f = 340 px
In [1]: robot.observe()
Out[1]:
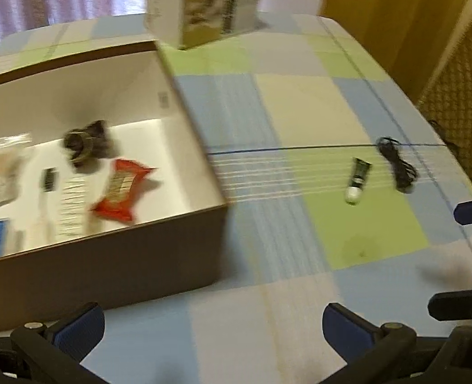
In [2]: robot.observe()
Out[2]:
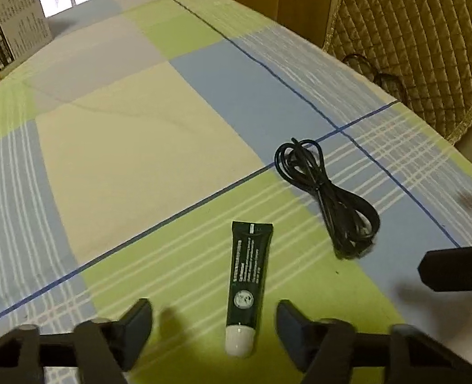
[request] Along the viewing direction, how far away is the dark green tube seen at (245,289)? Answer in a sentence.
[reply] The dark green tube seen at (245,289) appears at a camera distance of 177 mm.
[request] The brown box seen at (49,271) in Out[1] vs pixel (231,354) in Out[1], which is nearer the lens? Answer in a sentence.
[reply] Of the brown box seen at (49,271) in Out[1] and pixel (231,354) in Out[1], the camera is closer to the brown box seen at (49,271) in Out[1].
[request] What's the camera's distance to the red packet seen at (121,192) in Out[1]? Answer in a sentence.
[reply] The camera is separated from the red packet seen at (121,192) in Out[1] by 326 mm.
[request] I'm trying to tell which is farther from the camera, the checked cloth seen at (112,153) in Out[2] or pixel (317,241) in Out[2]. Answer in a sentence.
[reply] Of the checked cloth seen at (112,153) in Out[2] and pixel (317,241) in Out[2], the one with the larger depth is the checked cloth seen at (112,153) in Out[2].
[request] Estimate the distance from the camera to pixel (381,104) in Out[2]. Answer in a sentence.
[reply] In camera coordinates, pixel (381,104) in Out[2] has a depth of 296 mm.
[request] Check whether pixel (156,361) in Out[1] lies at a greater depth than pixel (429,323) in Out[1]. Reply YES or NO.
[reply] NO.
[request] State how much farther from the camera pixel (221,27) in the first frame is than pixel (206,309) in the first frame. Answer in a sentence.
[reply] Measured from the camera, pixel (221,27) in the first frame sits behind pixel (206,309) in the first frame by 298 mm.
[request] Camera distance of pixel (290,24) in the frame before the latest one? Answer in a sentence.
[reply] The distance from the camera to pixel (290,24) in the frame before the latest one is 703 mm.
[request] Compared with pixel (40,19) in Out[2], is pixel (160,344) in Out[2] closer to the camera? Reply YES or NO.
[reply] YES.
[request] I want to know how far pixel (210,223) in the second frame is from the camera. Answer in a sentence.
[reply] Judging by eye, pixel (210,223) in the second frame is 214 mm from the camera.
